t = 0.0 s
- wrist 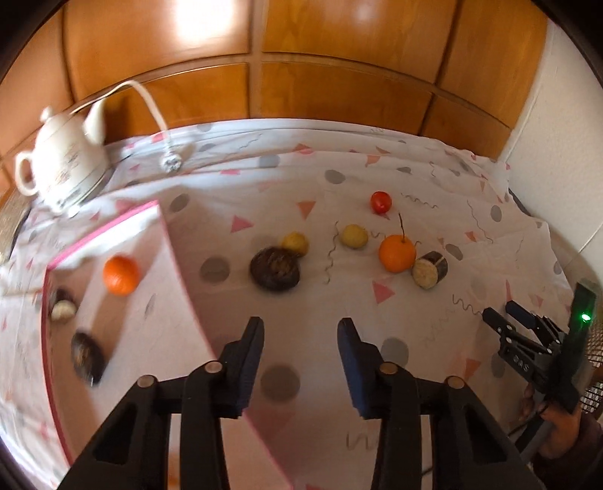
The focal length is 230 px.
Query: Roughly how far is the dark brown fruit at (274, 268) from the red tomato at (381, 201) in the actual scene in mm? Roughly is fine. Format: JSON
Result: {"answer_mm": 175}
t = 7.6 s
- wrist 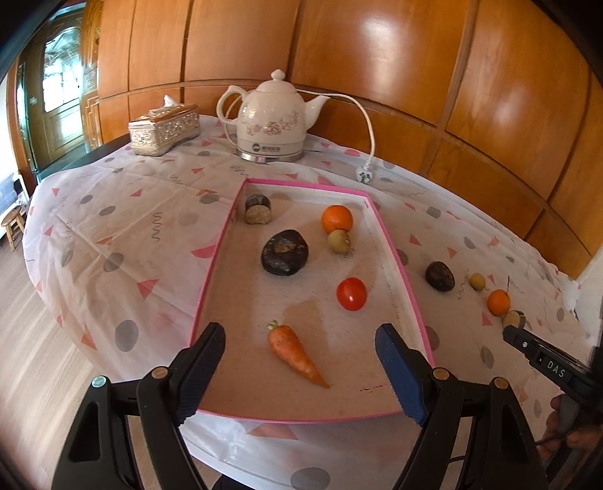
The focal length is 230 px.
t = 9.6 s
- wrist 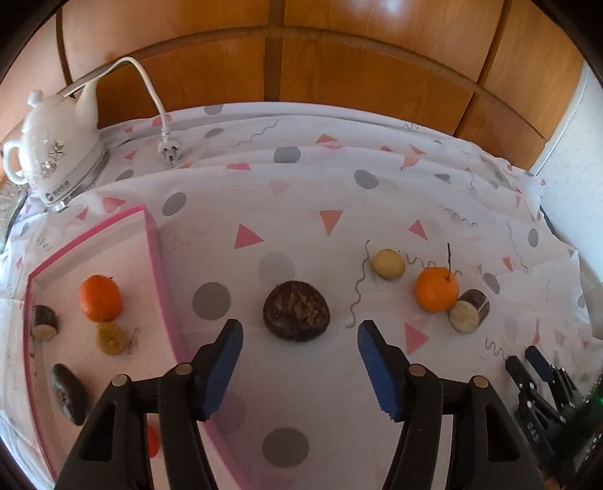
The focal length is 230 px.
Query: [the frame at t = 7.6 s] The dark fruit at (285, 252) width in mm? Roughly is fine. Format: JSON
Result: {"answer_mm": 49}
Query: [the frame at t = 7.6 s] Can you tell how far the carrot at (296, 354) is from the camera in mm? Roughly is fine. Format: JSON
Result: {"answer_mm": 162}
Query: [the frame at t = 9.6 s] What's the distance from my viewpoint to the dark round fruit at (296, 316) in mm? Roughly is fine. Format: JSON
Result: {"answer_mm": 147}
